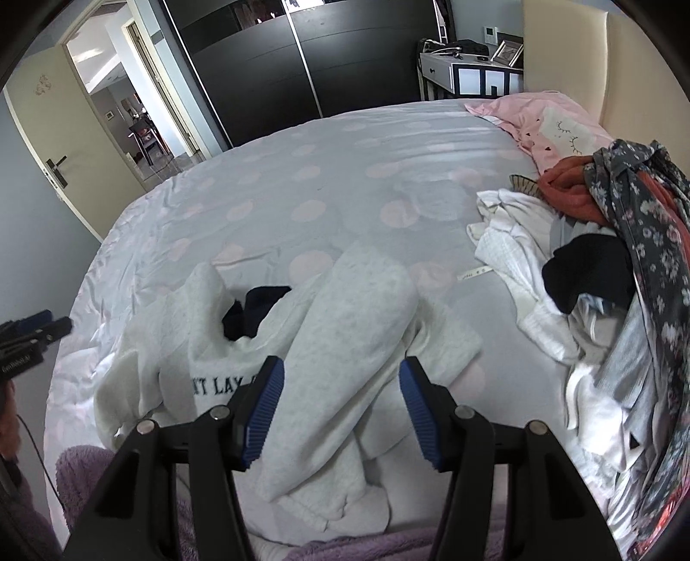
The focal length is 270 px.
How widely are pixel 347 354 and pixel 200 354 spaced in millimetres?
159

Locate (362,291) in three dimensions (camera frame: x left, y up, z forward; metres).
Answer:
(-0.019, 0.000, 0.231)

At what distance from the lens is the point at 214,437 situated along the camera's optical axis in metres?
0.07

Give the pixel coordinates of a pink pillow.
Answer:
(548, 125)

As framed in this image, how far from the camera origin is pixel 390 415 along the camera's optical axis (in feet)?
0.79

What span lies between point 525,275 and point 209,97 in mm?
2072

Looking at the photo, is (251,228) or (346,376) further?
(251,228)

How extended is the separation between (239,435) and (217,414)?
12 millimetres

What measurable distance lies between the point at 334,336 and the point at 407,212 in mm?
312

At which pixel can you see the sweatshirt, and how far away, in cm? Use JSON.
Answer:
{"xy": [345, 328], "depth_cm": 22.3}

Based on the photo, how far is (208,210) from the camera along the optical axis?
62.3 cm

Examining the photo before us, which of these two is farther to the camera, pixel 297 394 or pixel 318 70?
pixel 318 70

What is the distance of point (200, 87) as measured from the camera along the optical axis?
4.071 ft

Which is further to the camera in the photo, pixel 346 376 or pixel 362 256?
pixel 362 256

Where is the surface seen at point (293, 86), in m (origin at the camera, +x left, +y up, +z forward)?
(0.318, 1.364, 1.356)

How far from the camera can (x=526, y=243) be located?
0.972ft

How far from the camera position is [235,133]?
161.2cm

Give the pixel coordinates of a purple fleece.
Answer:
(367, 548)

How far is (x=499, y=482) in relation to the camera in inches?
7.82

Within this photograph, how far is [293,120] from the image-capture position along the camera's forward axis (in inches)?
62.01
